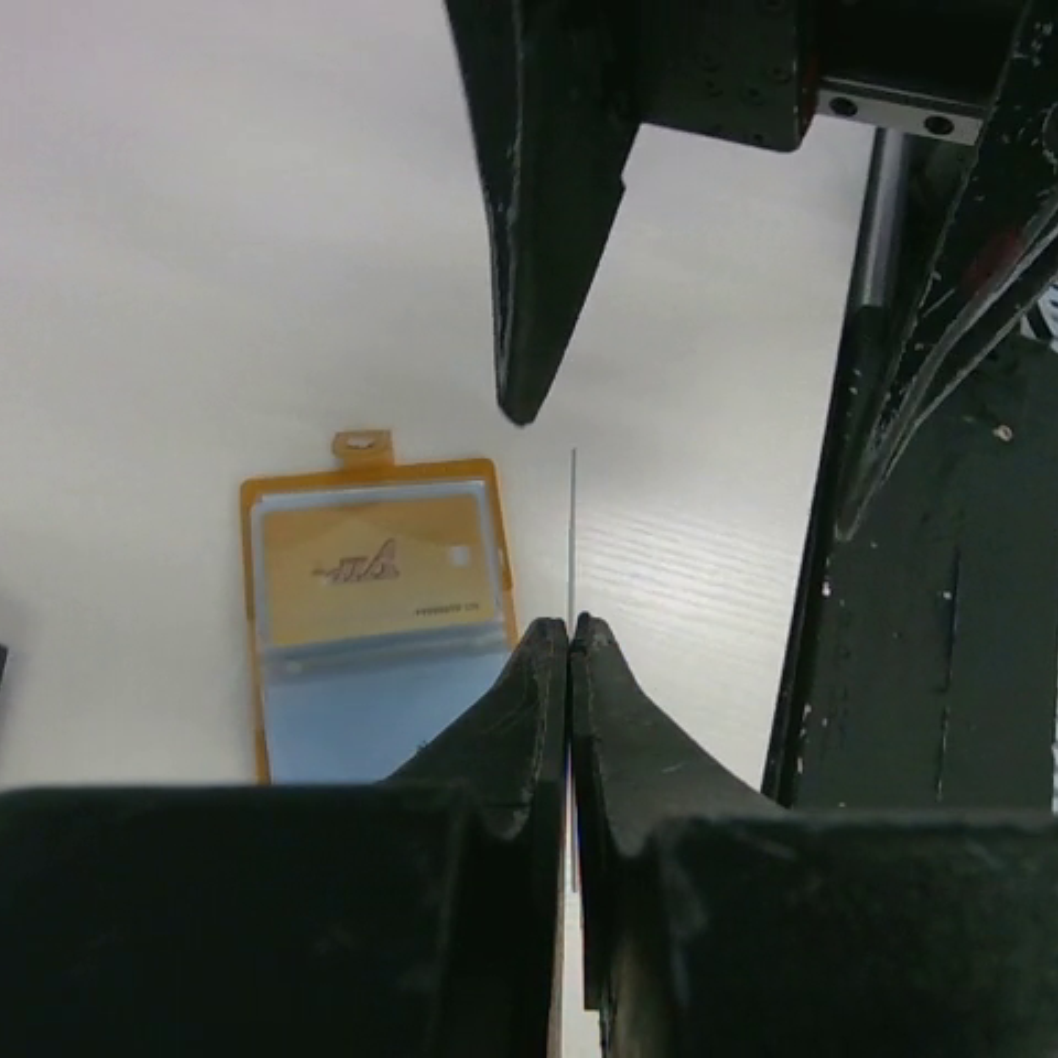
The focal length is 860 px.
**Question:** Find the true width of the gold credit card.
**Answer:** Roughly 2.1 in.

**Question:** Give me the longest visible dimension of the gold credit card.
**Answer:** Roughly 3.4 in.

